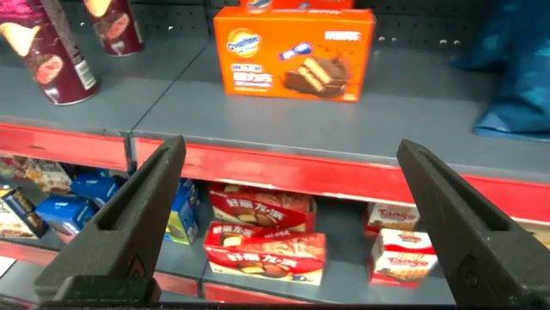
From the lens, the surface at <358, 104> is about 36.8 centimetres away.
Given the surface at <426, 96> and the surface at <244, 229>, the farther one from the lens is the surface at <244, 229>.
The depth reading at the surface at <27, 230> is 65.5 centimetres.
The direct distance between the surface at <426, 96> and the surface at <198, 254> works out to 54.6 centimetres.
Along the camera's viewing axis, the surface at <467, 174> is 28.1 centimetres out.
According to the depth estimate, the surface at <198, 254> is 63.3 centimetres from the camera.
